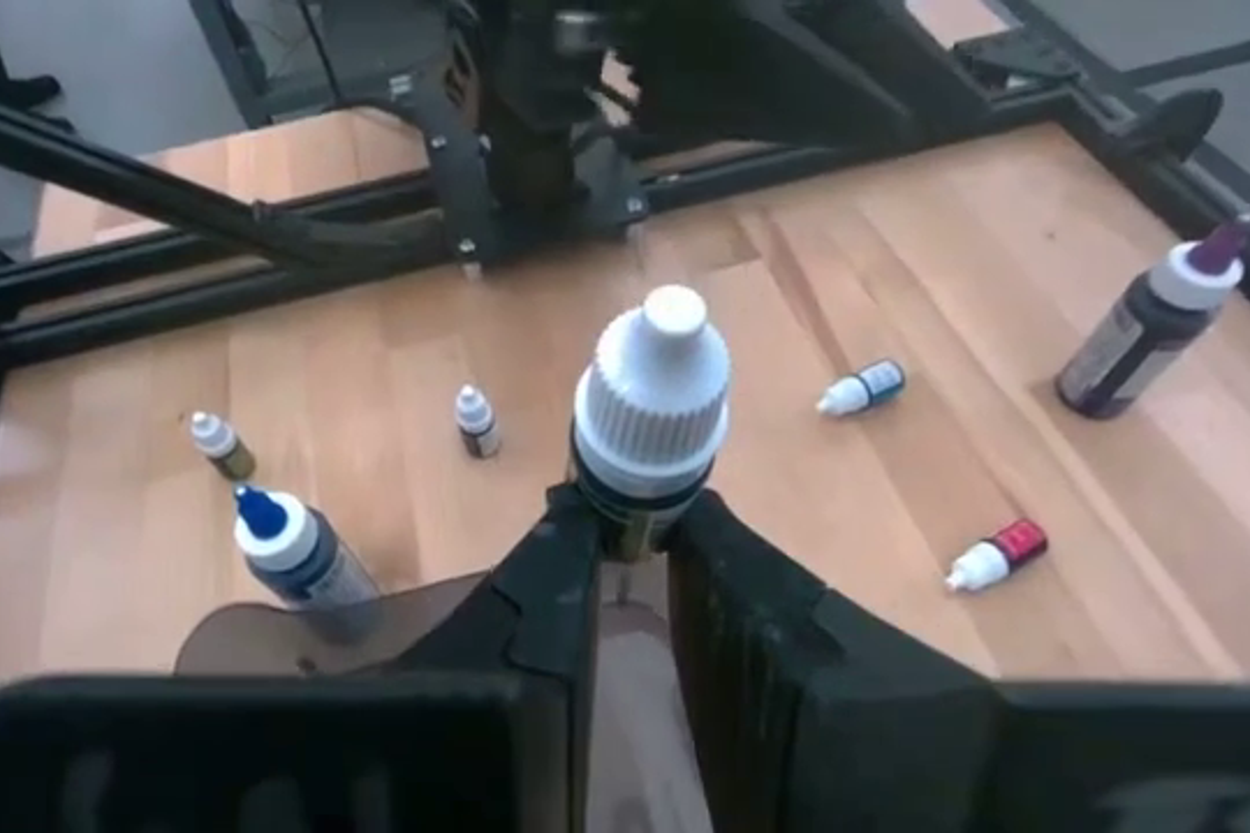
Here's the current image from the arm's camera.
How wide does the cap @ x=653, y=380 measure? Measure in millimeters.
Something like 17 millimetres.
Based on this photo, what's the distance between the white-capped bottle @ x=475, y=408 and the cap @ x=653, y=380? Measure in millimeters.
That's roughly 297 millimetres.
